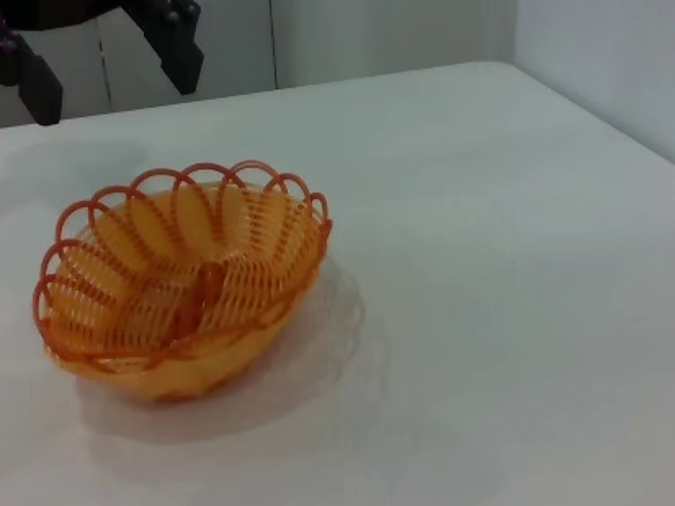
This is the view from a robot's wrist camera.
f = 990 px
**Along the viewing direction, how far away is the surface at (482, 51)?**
1.004m

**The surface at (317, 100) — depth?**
0.743m

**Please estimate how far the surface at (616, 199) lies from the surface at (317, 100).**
0.247m

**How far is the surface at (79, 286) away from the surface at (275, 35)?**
1.368m

